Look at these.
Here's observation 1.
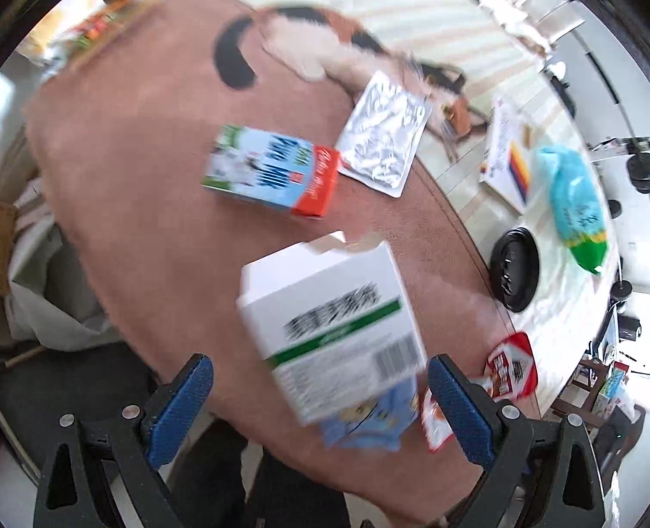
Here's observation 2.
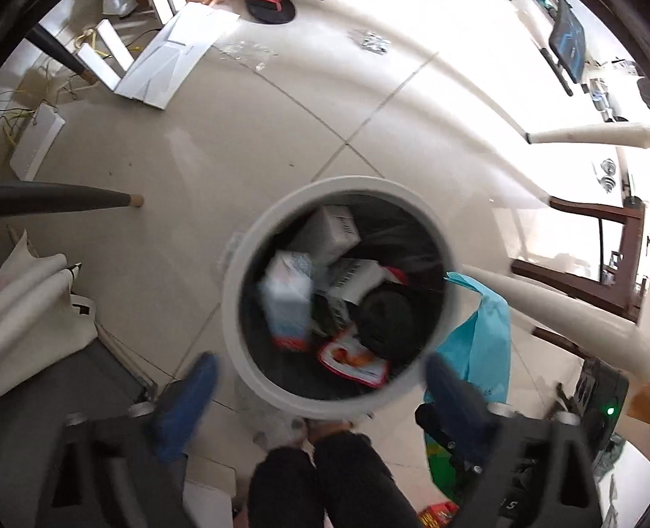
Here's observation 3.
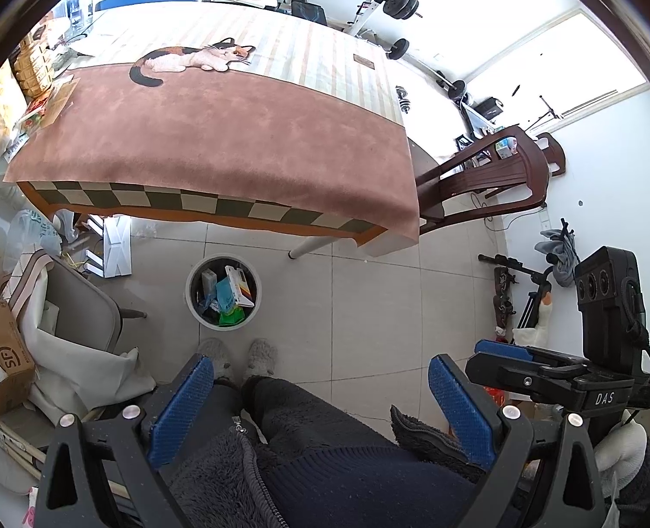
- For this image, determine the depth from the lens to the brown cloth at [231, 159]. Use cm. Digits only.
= 39.8
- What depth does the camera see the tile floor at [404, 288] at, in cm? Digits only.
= 140.2
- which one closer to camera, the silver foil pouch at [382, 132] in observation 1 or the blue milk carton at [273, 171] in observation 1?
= blue milk carton
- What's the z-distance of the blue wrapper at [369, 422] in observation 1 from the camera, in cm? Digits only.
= 21.9
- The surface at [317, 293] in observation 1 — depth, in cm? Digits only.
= 14.2
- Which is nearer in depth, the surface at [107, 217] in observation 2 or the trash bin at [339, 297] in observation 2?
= trash bin at [339, 297] in observation 2
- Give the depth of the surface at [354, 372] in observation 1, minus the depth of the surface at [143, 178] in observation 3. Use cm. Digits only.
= -19.0
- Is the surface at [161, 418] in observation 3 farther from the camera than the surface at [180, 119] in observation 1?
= No
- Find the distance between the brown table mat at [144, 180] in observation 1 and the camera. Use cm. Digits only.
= 19.2
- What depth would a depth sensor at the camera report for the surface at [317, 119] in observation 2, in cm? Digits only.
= 44.1
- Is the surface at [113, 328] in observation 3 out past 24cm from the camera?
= Yes
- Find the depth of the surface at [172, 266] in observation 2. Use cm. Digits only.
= 41.4
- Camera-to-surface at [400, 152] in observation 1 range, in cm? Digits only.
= 23.2
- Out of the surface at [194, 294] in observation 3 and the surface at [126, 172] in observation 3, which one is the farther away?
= surface at [194, 294] in observation 3
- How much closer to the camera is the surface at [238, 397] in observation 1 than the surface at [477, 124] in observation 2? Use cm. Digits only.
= 32.3
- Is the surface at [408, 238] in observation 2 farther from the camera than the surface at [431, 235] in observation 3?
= No
